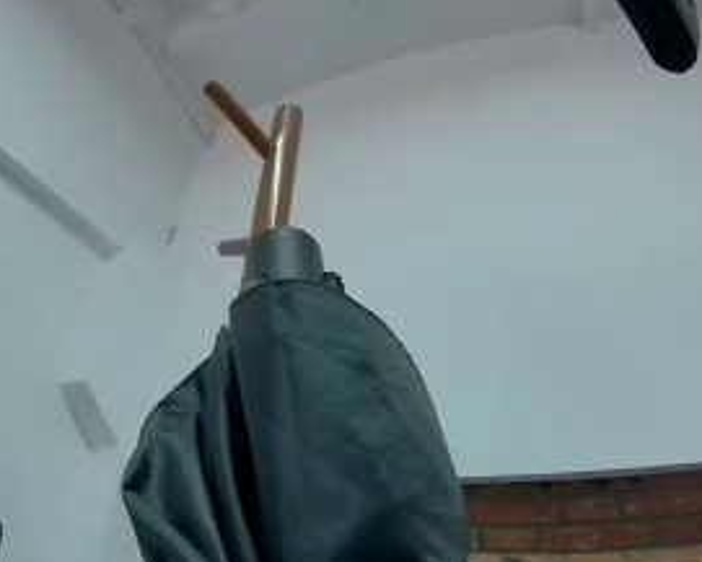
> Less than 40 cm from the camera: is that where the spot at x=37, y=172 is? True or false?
False
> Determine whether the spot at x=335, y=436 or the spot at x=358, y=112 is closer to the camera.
The spot at x=335, y=436
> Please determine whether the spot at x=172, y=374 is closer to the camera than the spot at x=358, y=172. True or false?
True
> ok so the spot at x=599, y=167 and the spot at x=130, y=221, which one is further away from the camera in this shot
The spot at x=130, y=221
